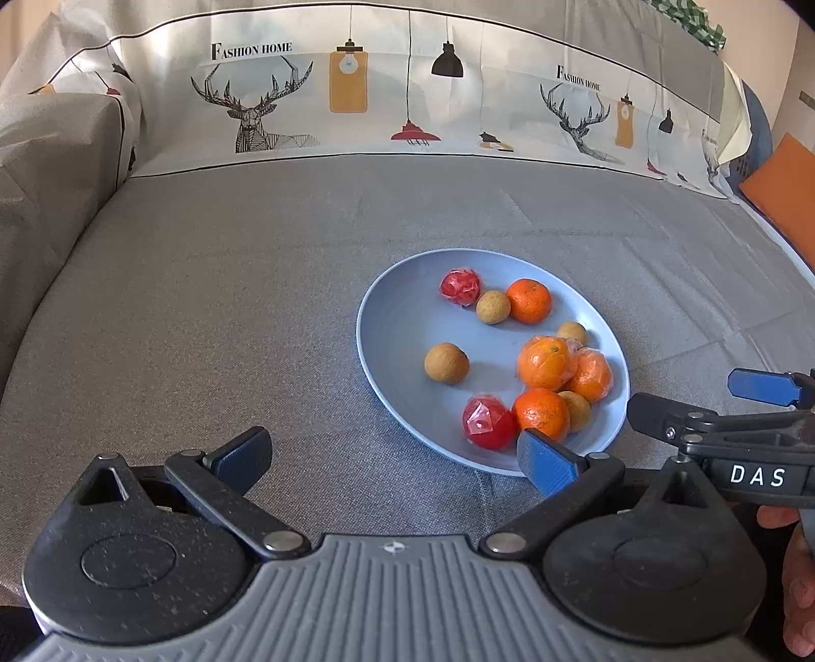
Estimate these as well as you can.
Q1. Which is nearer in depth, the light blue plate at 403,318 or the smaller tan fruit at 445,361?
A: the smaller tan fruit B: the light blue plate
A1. A

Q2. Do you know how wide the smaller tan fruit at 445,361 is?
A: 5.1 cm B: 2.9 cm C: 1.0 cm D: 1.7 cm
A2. B

